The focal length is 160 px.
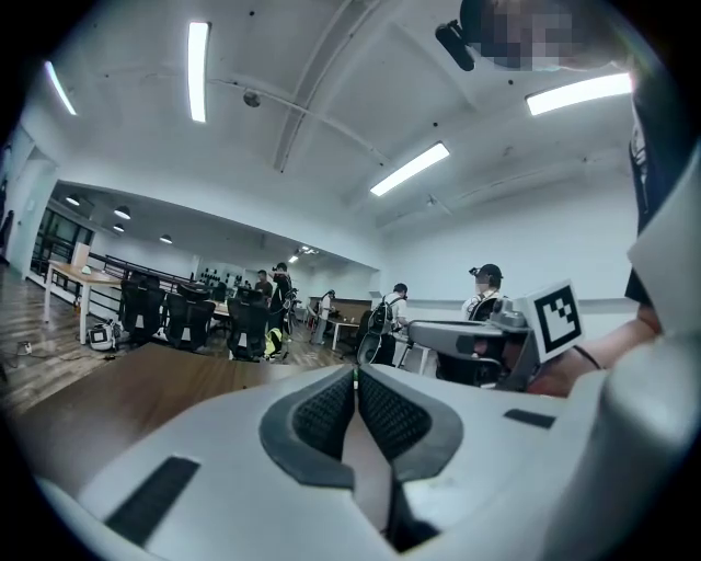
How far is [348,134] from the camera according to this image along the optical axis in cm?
163.3

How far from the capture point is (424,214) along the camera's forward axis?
3.114m

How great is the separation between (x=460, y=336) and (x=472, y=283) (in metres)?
2.718

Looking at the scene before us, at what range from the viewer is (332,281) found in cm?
506.9

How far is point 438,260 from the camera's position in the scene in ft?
9.136

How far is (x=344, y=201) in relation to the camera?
3.438 m

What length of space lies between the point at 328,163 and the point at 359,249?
1.806 metres

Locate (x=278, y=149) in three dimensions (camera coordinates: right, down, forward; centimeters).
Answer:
(-124.2, -222.3, 223.3)

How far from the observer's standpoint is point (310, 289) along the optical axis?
5312 mm

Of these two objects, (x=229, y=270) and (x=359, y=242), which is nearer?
(x=359, y=242)

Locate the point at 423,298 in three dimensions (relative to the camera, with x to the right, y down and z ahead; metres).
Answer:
(1.315, 0.335, 2.906)

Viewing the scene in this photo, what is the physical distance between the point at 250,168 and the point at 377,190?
2.364 metres

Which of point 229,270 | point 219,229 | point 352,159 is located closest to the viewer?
point 352,159

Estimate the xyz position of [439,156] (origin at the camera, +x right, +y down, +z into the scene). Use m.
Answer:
(0.967, -1.377, 1.446)

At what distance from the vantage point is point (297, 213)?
288.5cm

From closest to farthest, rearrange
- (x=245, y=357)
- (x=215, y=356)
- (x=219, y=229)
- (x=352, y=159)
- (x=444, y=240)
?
(x=245, y=357)
(x=215, y=356)
(x=352, y=159)
(x=444, y=240)
(x=219, y=229)

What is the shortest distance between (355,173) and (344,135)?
0.786 m

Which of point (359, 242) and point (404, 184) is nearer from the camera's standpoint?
point (404, 184)

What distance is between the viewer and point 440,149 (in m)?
1.366

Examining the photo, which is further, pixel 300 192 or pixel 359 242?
pixel 359 242

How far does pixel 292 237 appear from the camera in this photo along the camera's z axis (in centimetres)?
282.2

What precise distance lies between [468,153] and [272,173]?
326.7 cm

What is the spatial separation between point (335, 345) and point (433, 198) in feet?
12.551
